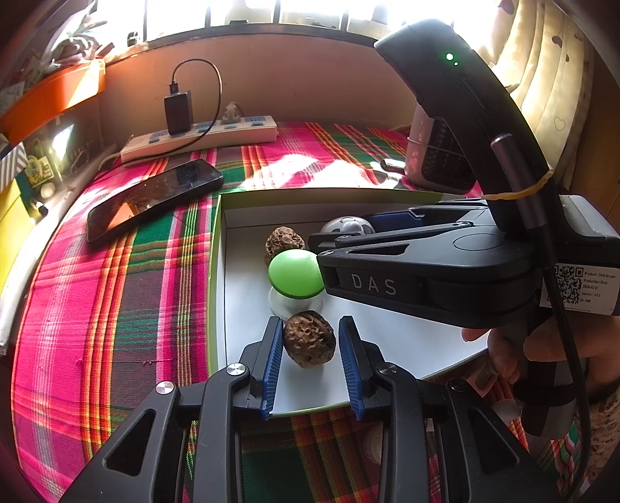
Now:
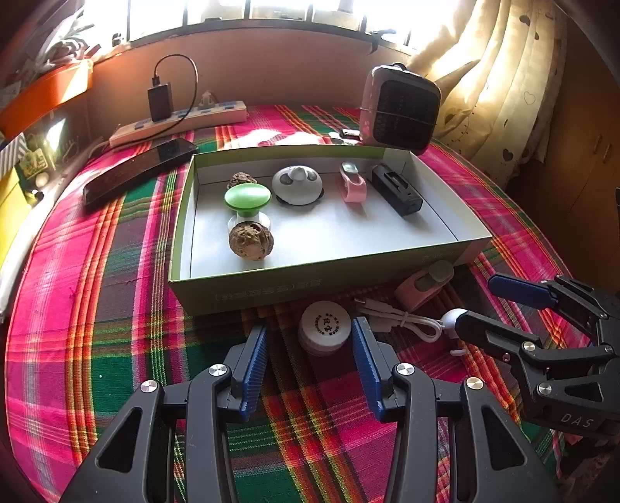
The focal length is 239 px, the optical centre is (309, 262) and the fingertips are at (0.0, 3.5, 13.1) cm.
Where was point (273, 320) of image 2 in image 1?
[324, 428]
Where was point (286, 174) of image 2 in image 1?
[338, 230]
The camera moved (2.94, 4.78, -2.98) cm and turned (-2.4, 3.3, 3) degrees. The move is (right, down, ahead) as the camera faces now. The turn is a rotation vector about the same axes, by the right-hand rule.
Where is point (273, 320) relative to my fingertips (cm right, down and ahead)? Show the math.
Match in image 1: (324, 428)
Lens distortion: too large to triangulate
Estimated depth ≈ 13.7 cm
Right of the camera = (x − centre x) × depth ÷ focal length = (273 − 309) × 13.7 ÷ 239 = -2.1 cm
Down from the camera = (y − centre y) × depth ÷ focal length = (320 − 262) × 13.7 ÷ 239 = 3.3 cm
Offset = (right, down, depth) − fingertips = (-2.1, 3.3, 13.7) − (0.0, 3.5, 13.1) = (-2.1, -0.2, 0.6) cm
Between the fingers? maybe
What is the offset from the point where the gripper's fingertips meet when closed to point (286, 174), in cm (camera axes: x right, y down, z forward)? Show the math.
Match in image 1: (338, 230)
Lens distortion: too large to triangulate
Estimated depth ≈ 19.9 cm
Right of the camera ≈ -2.0 cm
Down from the camera ≈ -7.8 cm
Offset = (right, down, depth) − fingertips = (-2.0, -7.8, 19.9) − (0.0, 3.5, 13.1) = (-2.0, -11.3, 6.8) cm
Between the fingers? no
